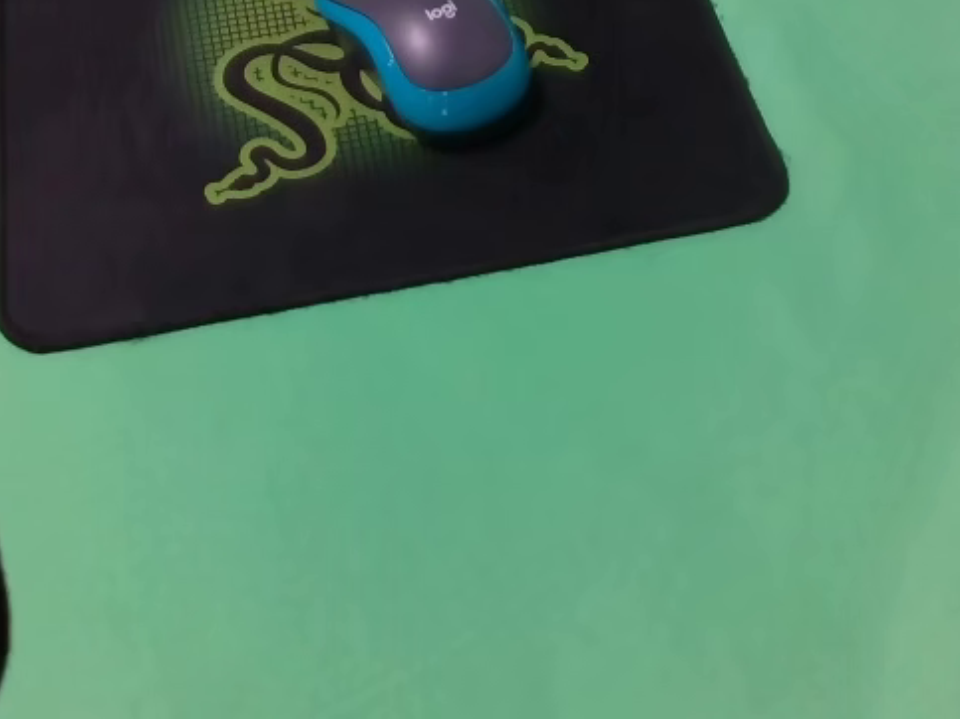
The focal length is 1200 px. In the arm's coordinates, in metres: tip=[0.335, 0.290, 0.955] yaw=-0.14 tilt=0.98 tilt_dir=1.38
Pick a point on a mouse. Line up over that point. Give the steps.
Mouse: pixel (444, 44)
Where the gripper would land: below the image
Error right in the image ~ 0.011 m
Error up in the image ~ 0.244 m
Image right, in the arm's axes = (cos(yaw), sin(yaw)) = (cos(-0.14), sin(-0.14)) = (0.990, -0.140)
Image up, in the arm's axes = (-sin(yaw), cos(yaw)) = (0.140, 0.990)
Move = error right * image right + error up * image up = 0.011 * (0.990, -0.140) + 0.244 * (0.140, 0.990) = (0.045, 0.240) m
New position = tip + move = (0.335, 0.290) + (0.045, 0.240) = (0.380, 0.530) m
Distance to move = sqrt(0.045**2 + 0.240**2) = 0.244 m
Lined up before the move (within 0.02 m)? 0.244 >= 0.02, so no
